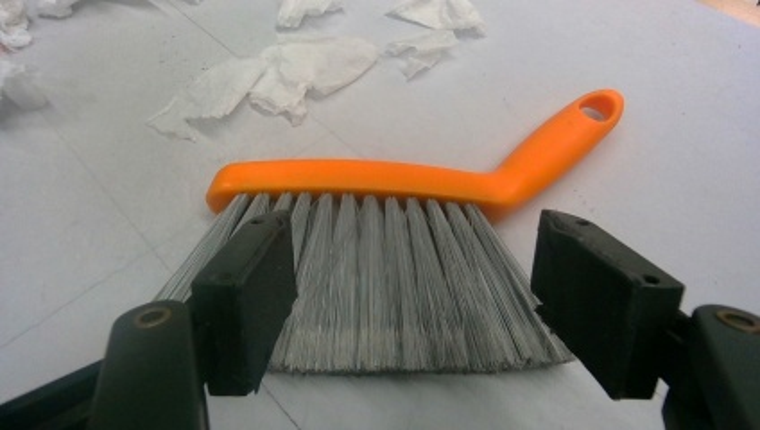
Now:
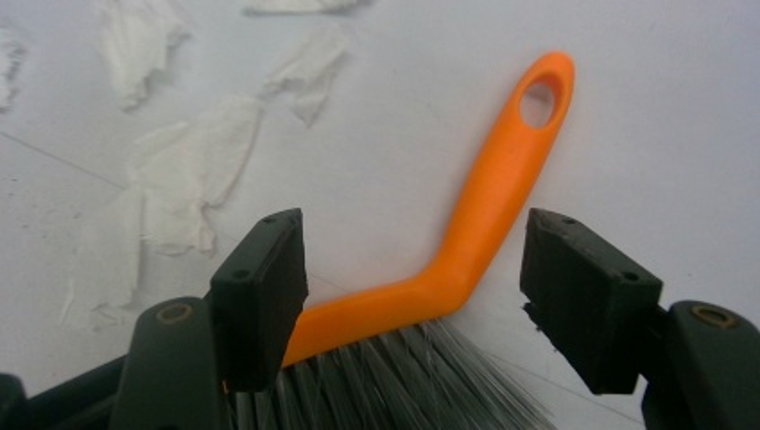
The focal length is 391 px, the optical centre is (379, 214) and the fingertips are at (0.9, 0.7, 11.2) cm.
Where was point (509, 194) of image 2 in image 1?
[565, 152]
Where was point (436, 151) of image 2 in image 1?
[503, 125]
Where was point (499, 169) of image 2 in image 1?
[557, 133]
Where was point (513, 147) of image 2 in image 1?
[571, 123]
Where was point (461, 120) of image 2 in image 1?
[527, 114]
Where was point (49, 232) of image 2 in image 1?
[176, 70]
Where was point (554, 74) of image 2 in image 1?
[610, 98]
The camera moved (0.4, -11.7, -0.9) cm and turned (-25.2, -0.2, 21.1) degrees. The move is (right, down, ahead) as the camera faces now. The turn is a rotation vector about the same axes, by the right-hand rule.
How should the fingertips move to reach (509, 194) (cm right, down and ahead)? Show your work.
In image 1: (565, 152)
Lens distortion: small
Without the rotation = (565, 152) rotated by (25.2, 0.2, -21.1) degrees = (532, -135)
Shift in y = -135 - 194 = -329 px
Pixels from centre = -135 - 214 = -349 px
Depth = (focal length · move down - pixels from centre · move ahead) / shift = (391 · (-11.7) - (-349) · (-0.9)) / (-329) = (-4574.7 - 314.1) / (-329) = -4888.8 / (-329) = 14.9 cm
Right of the camera = (x - centre x) · depth / focal length = (509 - 379) · 14.9 / 391 = 5.0 cm
Down from the camera = (y - centre y) · depth / focal length = (194 - 214) · 14.9 / 391 = -0.8 cm
From the fingertips = (right, down, depth) - fingertips = (5.0, -0.8, 14.9) - (0.9, 0.7, 11.2) = (4.1, -1.5, 3.7) cm
Between the fingers? no
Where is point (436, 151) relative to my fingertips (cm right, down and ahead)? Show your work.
In image 1: (503, 125)
Lens distortion: small
Without the rotation = (503, 125) rotated by (25.2, 0.2, -21.1) degrees = (449, -144)
Shift in y = -144 - 151 = -295 px
Pixels from centre = -144 - 214 = -358 px
Depth = (focal length · move down - pixels from centre · move ahead) / shift = (391 · (-11.7) - (-358) · (-0.9)) / (-295) = (-4574.7 - 322.2) / (-295) = -4896.9 / (-295) = 16.6 cm
Right of the camera = (x - centre x) · depth / focal length = (436 - 379) · 16.6 / 391 = 2.4 cm
Down from the camera = (y - centre y) · depth / focal length = (151 - 214) · 16.6 / 391 = -2.7 cm
From the fingertips = (right, down, depth) - fingertips = (2.4, -2.7, 16.6) - (0.9, 0.7, 11.2) = (1.5, -3.4, 5.4) cm
Between the fingers? no
